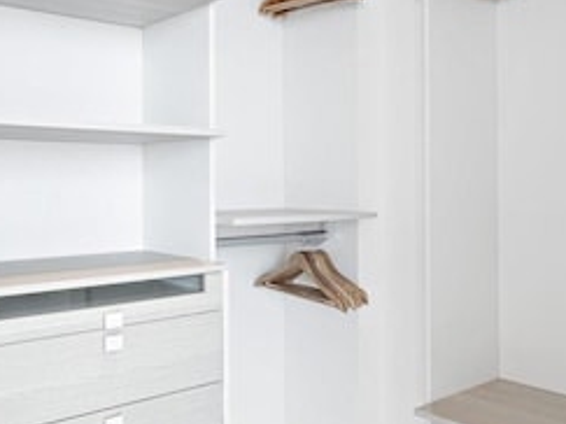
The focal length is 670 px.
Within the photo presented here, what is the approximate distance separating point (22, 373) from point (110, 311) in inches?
10.2

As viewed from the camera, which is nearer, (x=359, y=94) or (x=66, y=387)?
(x=66, y=387)

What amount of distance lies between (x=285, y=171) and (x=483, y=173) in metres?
0.78

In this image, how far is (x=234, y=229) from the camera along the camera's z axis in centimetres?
239

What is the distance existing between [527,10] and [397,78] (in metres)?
0.51

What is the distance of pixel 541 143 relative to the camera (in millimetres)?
2361

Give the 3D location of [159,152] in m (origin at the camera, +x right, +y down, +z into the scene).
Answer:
(-0.41, -0.20, 2.19)

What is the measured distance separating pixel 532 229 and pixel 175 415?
1.39 meters

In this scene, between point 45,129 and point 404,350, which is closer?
point 45,129

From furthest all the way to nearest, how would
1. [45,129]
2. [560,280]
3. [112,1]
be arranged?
[560,280], [112,1], [45,129]

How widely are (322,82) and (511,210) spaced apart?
85 centimetres

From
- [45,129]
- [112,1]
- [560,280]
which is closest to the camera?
[45,129]

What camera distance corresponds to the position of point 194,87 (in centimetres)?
204

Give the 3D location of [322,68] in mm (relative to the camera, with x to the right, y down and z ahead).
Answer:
(150, -559, 2577)

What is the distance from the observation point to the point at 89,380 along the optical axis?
1704 mm

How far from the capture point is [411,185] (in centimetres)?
237

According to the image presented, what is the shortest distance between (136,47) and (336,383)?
1.45 meters

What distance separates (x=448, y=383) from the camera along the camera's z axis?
2285 mm

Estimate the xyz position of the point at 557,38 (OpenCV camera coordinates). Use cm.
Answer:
(94, -60, 229)

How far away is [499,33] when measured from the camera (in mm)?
2459

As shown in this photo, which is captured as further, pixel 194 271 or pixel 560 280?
pixel 560 280

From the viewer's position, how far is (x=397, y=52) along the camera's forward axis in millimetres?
2406

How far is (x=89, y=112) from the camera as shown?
84.0 inches
